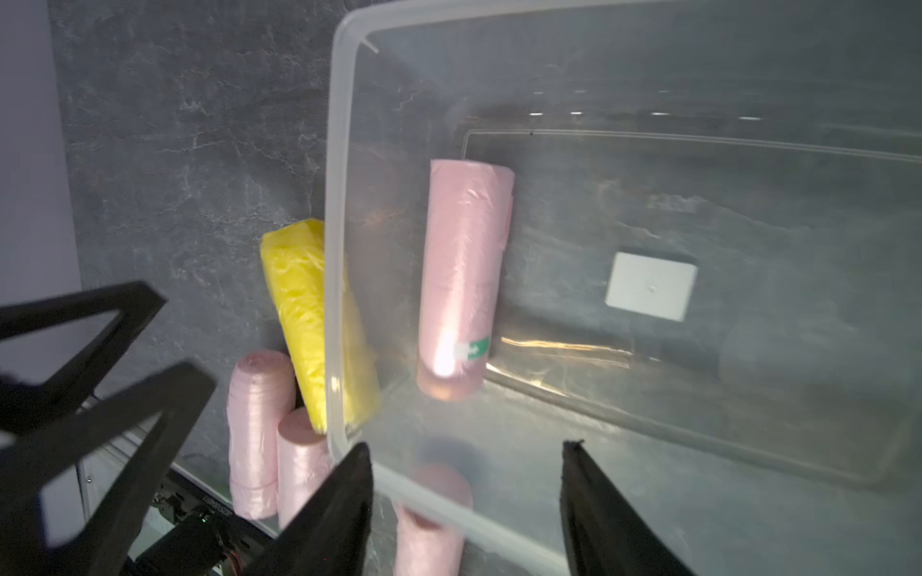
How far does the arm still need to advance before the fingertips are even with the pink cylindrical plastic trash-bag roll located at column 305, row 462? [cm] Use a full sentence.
Along the gripper's pointing direction, the pink cylindrical plastic trash-bag roll located at column 305, row 462 lies ahead of the fingertips by 10.5 cm.
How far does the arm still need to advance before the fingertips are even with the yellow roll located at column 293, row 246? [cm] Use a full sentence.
Along the gripper's pointing direction, the yellow roll located at column 293, row 246 lies ahead of the fingertips by 13.3 cm.
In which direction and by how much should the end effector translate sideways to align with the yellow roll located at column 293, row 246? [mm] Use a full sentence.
The side-to-side move that centers the gripper on the yellow roll located at column 293, row 246 is 112 mm to the left.
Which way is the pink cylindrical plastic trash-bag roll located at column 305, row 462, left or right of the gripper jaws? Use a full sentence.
Horizontally, the pink cylindrical plastic trash-bag roll located at column 305, row 462 is offset from the gripper to the left.
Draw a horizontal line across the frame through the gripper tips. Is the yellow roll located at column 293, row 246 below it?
No.
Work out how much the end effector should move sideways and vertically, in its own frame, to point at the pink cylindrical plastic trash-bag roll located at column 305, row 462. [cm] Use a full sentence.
The sideways and vertical offset from the gripper's axis to the pink cylindrical plastic trash-bag roll located at column 305, row 462 is 12.6 cm to the left and 14.6 cm down.
